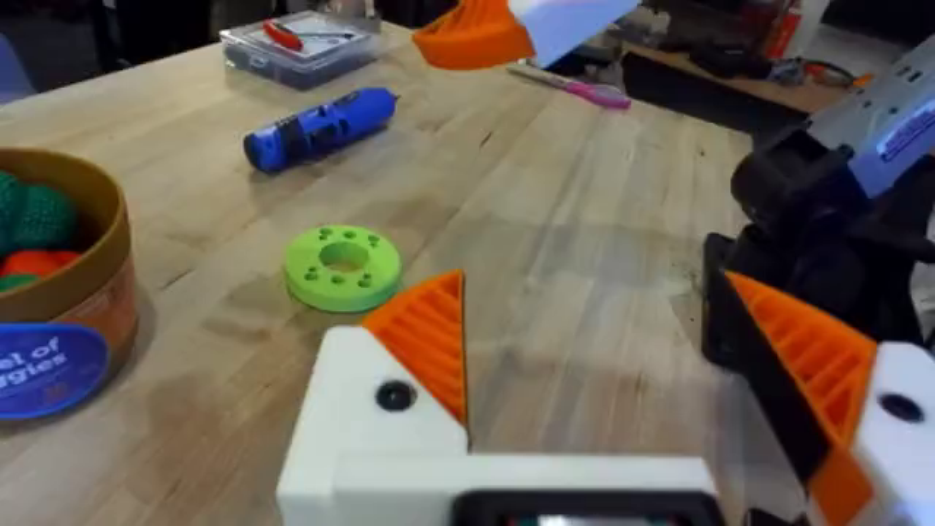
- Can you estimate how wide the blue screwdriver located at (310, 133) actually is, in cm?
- roughly 4.8 centimeters
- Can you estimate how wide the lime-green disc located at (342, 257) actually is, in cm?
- roughly 8.5 centimeters
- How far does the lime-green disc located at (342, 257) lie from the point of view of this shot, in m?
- The lime-green disc located at (342, 257) sits about 0.426 meters away.
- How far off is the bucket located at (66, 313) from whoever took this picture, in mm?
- Roughly 251 millimeters from the viewpoint.
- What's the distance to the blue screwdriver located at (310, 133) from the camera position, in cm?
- Close to 53.2 centimeters.
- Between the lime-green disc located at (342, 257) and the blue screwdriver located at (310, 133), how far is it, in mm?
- Approximately 174 millimeters.
